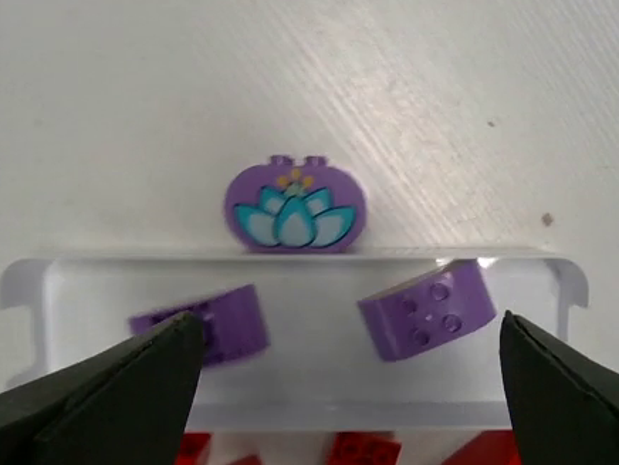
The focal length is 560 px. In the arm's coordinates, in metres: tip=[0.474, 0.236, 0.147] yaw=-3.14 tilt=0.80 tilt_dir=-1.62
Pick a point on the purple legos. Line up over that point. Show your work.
Purple legos: pixel (425, 313)
Spot straight below the gripper: (346, 273)
Offset right in the picture ~ 0.036 m
Offset up in the picture ~ -0.017 m
Picture right, in the arm's axes = (cos(yaw), sin(yaw)) = (cos(-3.14), sin(-3.14)) = (-1.000, -0.002)
Picture up, in the arm's axes = (-sin(yaw), cos(yaw)) = (0.002, -1.000)
Move = offset right * picture right + offset up * picture up = 0.036 * (-1.000, -0.002) + (-0.017) * (0.002, -1.000) = (-0.036, 0.017) m
Goal = tip + move = (0.474, 0.236) + (-0.036, 0.017) = (0.438, 0.253) m
Length of the move = sqrt((-0.036)**2 + 0.017**2) = 0.040 m
Lined up already (within 0.02 m)? 0.040 >= 0.02, so no
